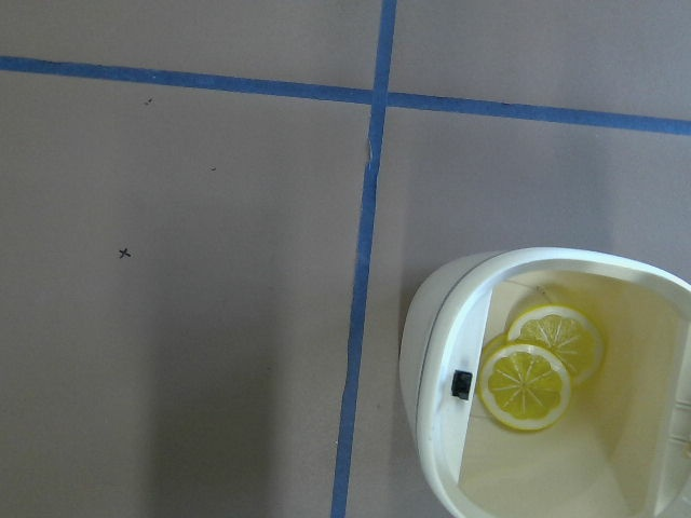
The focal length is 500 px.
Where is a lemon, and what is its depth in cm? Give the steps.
Pixel: (524, 380)
Edge pixels: (492, 353), (557, 419)
Size in pixels = sqrt((557 - 492)**2 + (419 - 353)**2) = 93 px
True size ~ 6.3 cm
Depth = focal length * true size / size in pixels = 500 * 6.3 / 93 = 33.9 cm
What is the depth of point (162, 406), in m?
0.352
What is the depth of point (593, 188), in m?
0.352
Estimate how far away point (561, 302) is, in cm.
33.7
